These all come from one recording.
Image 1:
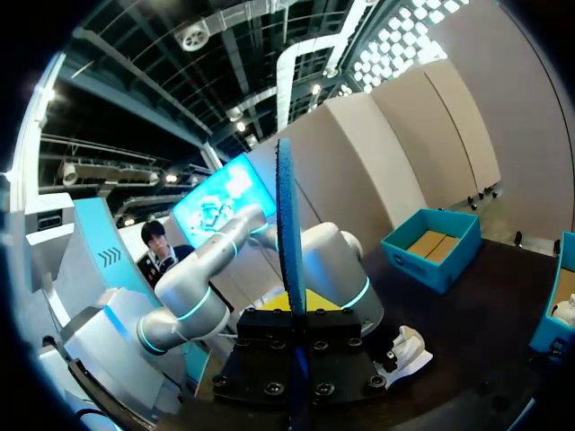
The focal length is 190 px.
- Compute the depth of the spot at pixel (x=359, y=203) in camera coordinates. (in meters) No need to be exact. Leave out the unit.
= 1.9
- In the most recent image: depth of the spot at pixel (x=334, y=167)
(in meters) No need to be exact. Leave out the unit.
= 1.8
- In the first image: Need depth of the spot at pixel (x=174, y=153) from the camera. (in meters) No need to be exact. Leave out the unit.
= 5.3
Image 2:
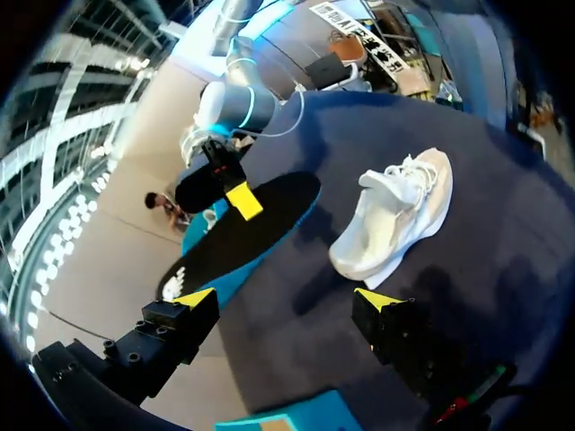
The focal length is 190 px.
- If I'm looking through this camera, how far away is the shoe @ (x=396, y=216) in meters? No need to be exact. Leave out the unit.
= 0.2
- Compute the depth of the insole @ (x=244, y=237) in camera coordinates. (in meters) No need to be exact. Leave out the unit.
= 0.2
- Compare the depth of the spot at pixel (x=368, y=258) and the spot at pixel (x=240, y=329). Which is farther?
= spot at pixel (x=240, y=329)
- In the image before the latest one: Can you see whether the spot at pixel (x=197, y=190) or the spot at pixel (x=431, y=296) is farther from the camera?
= spot at pixel (x=197, y=190)
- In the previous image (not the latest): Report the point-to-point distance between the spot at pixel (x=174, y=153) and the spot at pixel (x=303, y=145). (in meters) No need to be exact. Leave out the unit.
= 5.9
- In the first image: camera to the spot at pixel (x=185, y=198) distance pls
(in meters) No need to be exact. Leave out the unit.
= 1.7
